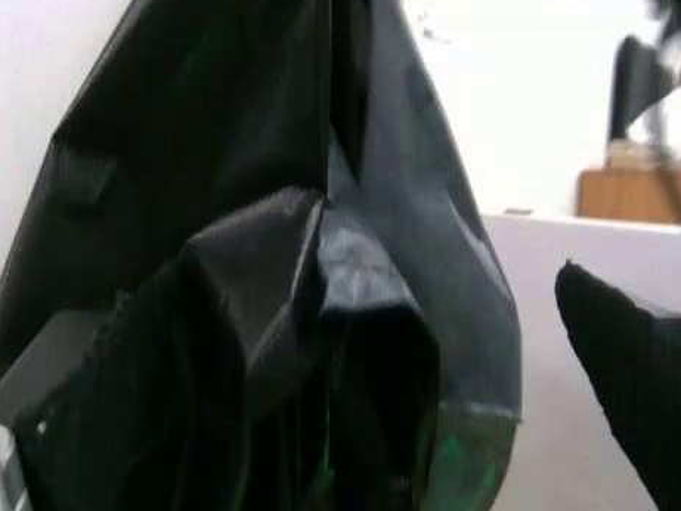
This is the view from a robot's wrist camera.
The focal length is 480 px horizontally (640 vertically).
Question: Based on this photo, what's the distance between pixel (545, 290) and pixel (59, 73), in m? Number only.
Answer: 0.678

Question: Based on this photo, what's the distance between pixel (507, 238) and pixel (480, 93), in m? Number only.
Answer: 0.361

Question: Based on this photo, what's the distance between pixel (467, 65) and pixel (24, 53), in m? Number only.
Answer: 0.825

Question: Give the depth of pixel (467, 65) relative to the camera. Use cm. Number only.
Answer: 101.1

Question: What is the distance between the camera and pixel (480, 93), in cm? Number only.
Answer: 105.6

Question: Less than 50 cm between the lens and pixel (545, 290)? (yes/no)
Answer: No.

